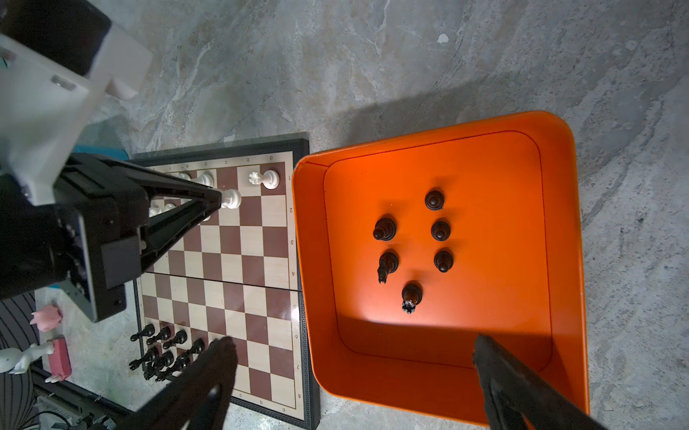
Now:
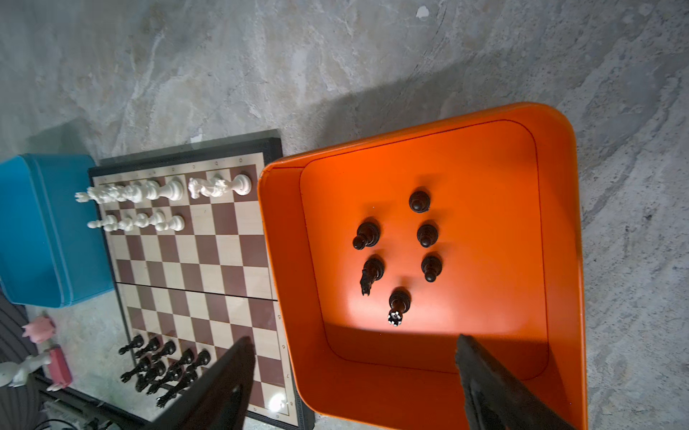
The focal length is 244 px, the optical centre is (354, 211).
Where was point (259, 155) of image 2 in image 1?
[289, 153]
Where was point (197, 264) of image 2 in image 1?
[219, 253]
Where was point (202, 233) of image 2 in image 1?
[226, 224]
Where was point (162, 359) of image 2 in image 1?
[170, 349]
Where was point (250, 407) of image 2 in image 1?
[255, 401]
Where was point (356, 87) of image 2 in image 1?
[381, 98]
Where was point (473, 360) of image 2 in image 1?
on the gripper
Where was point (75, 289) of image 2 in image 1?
hidden
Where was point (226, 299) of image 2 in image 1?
[244, 288]
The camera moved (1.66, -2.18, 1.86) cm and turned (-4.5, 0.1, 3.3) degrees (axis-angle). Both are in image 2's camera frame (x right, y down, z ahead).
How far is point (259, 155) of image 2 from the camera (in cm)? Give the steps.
Same point in image 1: (289, 153)
Lens distortion: small
With the camera's turn undone = (289, 153) rotated by (4.5, -0.1, -3.3) degrees = (283, 136)
Disparity in x = 283 - 259 = 24 px
Pixels from centre = 283 - 354 = -71 px
Depth = (focal length × move right - pixels from centre × move ahead) / disparity = (244 × 1.66 - (-71) × 1.86) / 24 = (405.04 - (-132.06)) / 24 = 537.1 / 24 = 22.4 cm
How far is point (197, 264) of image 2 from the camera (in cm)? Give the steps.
Same point in image 1: (219, 253)
Lens distortion: small
With the camera's turn undone = (219, 253) rotated by (4.5, -0.1, -3.3) degrees = (222, 241)
Disparity in x = 222 - 197 = 25 px
Pixels from centre = 222 - 354 = -132 px
Depth = (focal length × move right - pixels from centre × move ahead) / disparity = (244 × 1.66 - (-132) × 1.86) / 25 = (405.04 - (-245.52)) / 25 = 650.56 / 25 = 26.0 cm
